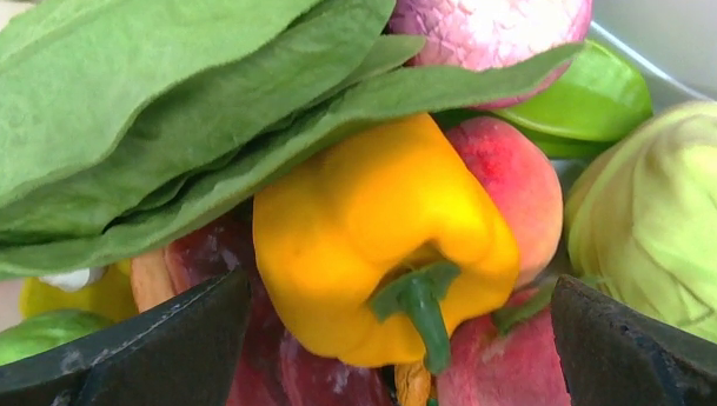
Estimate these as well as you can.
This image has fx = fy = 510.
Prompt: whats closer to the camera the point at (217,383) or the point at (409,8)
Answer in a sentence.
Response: Checking the point at (217,383) against the point at (409,8), the one with less depth is the point at (217,383).

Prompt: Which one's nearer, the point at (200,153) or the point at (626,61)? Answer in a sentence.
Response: In this photo, of the point at (200,153) and the point at (626,61), the one closer to the camera is the point at (200,153).

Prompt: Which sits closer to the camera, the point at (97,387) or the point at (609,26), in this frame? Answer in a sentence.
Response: Depth-wise, of the point at (97,387) and the point at (609,26), the nearer is the point at (97,387).

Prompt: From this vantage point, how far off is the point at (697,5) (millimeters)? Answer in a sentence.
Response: As far as I can tell, the point at (697,5) is 160 mm from the camera.

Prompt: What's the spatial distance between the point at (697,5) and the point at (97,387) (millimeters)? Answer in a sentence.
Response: A straight line from the point at (697,5) to the point at (97,387) would be 196 mm long.

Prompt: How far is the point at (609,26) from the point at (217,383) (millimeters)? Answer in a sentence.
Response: Measured point to point, the point at (609,26) and the point at (217,383) are 192 mm apart.

